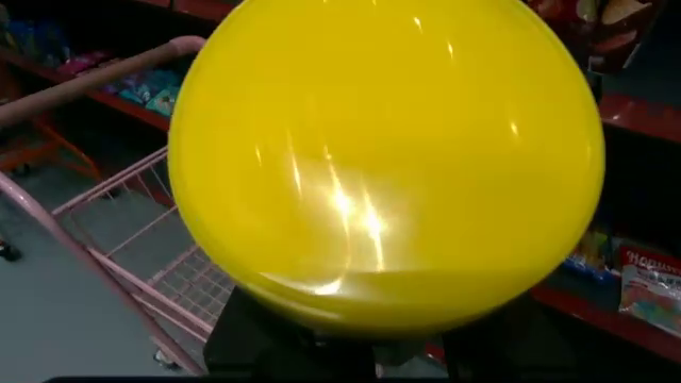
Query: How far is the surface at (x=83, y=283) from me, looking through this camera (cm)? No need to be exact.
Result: 128
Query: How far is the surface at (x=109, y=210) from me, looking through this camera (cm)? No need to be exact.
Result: 151
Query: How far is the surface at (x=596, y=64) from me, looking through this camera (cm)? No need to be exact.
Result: 53
